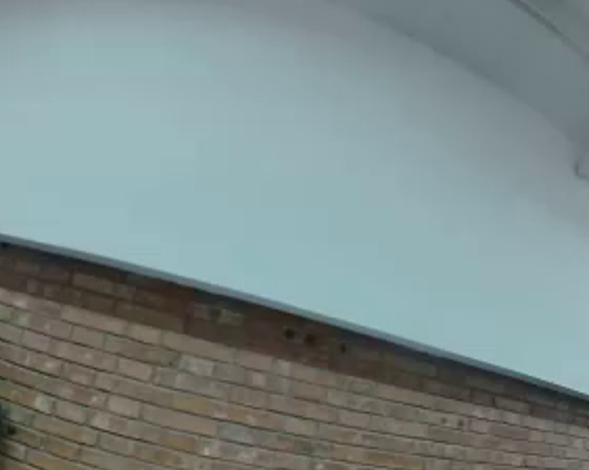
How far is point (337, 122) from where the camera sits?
48.16 inches

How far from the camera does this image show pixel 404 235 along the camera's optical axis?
1.060 meters

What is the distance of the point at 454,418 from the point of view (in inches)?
36.87

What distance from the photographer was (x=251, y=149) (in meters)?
1.101

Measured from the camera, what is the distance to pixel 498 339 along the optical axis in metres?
0.956

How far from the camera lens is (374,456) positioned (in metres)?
0.836

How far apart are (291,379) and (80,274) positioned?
0.792m

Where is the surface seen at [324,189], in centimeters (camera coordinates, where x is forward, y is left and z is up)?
(107.9, -9.8, 15.4)

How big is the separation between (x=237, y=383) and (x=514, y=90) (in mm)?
2073

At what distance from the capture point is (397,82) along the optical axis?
1408 mm

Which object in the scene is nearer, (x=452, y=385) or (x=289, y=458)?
(x=289, y=458)

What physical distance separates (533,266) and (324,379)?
3.304 feet

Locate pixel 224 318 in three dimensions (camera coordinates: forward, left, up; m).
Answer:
(0.985, 0.229, -0.259)

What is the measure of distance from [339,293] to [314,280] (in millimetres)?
84

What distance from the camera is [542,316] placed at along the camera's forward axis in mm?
1038

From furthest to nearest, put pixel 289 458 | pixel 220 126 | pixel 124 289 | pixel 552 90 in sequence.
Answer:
1. pixel 552 90
2. pixel 220 126
3. pixel 124 289
4. pixel 289 458

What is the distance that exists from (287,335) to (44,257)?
891mm

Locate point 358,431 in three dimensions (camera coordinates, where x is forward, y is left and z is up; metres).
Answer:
(0.872, -0.205, -0.632)

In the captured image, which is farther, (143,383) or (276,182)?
(276,182)

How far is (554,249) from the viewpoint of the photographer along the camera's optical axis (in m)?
1.209

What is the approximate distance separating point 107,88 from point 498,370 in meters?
1.792

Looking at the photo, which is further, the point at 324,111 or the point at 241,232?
the point at 324,111

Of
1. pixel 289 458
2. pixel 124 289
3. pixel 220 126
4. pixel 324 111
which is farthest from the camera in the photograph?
pixel 324 111
